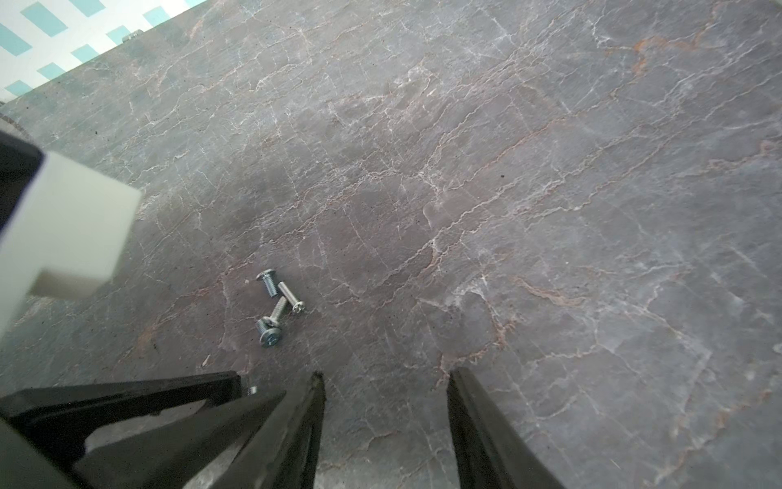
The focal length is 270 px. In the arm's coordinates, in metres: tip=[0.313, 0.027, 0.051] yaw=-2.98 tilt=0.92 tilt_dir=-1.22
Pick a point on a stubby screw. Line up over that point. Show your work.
Stubby screw: pixel (294, 301)
Going straight down, the gripper lands at: (408, 387)
Error right in the image ≈ -0.066 m
Error up in the image ≈ 0.042 m
Image right, in the arm's axes = (cos(yaw), sin(yaw)) = (cos(-2.98), sin(-2.98)) = (-0.987, -0.161)
Image up, in the arm's axes = (-sin(yaw), cos(yaw)) = (0.161, -0.987)
Move = error right · image right + error up · image up = -0.066 · (-0.987, -0.161) + 0.042 · (0.161, -0.987) = (0.072, -0.031) m
New position = tip + move = (0.313, 0.027) + (0.072, -0.031) = (0.385, -0.004) m
Length of the move = √(0.072² + (-0.031)²) = 0.078 m
Already lined up (within 0.02 m)? 0.078 ≥ 0.02, so no
